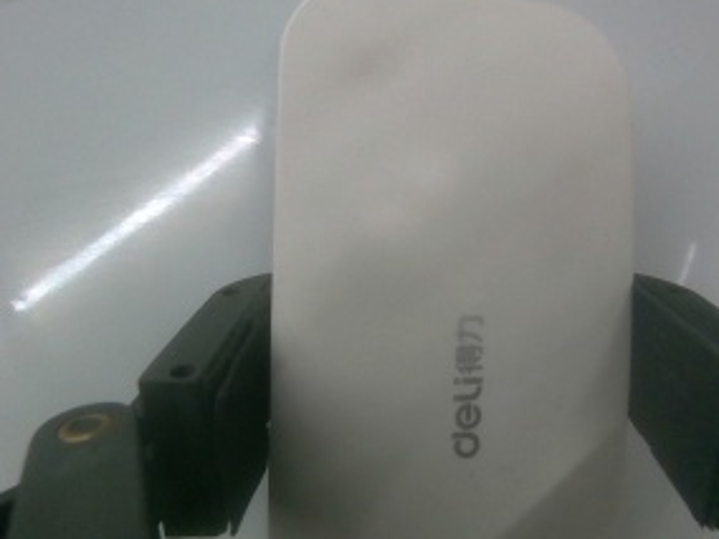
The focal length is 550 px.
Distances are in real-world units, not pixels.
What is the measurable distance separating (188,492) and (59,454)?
1.7 cm

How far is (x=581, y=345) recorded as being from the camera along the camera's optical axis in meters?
0.092

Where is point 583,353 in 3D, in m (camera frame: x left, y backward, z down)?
(-0.038, -0.092, 0.014)

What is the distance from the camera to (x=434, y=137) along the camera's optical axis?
0.091 meters

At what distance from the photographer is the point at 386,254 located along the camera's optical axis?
8.9cm

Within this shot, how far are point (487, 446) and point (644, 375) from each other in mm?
29

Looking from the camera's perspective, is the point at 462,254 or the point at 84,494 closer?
the point at 84,494

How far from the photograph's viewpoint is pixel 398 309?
0.291 ft

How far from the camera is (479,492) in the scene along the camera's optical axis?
8.8cm

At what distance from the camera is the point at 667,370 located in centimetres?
8.1

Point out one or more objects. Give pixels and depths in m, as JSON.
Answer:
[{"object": "white eraser", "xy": [454, 304], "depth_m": 0.089}]

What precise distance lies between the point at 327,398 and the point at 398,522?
23 millimetres

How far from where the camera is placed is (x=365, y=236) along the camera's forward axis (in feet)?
0.292

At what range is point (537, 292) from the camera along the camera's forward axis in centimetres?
9.1

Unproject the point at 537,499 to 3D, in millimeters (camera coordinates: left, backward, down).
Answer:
(-30, -89, 39)

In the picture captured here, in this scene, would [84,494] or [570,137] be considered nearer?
[84,494]

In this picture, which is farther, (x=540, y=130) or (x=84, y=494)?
(x=540, y=130)
